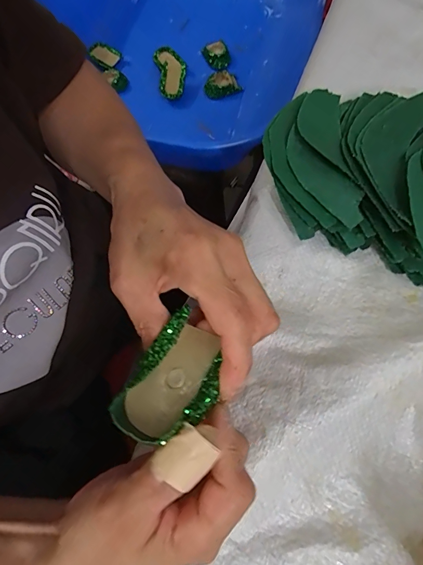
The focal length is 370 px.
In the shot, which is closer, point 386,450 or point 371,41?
point 386,450

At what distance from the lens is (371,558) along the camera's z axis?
221 mm

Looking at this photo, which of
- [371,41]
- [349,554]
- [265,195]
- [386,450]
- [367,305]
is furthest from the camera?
[371,41]

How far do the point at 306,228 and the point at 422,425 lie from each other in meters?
0.159

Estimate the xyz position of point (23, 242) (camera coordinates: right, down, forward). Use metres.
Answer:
(-0.120, -0.026, 0.234)

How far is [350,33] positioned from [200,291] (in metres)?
0.372

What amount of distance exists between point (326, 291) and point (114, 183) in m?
0.174

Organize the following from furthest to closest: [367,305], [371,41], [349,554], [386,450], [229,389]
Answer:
[371,41], [367,305], [386,450], [349,554], [229,389]

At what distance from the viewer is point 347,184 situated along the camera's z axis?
273 millimetres

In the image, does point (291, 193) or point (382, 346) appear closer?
point (382, 346)

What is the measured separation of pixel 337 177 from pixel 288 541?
0.249 meters

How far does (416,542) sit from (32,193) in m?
0.333

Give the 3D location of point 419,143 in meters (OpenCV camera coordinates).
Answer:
(0.158, -0.105, 0.278)

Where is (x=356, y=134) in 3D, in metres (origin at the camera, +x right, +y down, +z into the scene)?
(0.115, -0.117, 0.290)

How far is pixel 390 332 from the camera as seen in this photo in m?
0.256

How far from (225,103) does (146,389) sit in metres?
0.599

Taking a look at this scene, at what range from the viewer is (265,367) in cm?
25.5

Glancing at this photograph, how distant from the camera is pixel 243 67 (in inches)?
26.77

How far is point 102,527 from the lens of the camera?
6.25 inches

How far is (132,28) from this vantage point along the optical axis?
0.784m

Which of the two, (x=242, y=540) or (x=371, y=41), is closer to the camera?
(x=242, y=540)

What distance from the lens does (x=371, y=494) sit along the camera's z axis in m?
0.239

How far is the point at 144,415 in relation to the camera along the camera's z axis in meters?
0.173
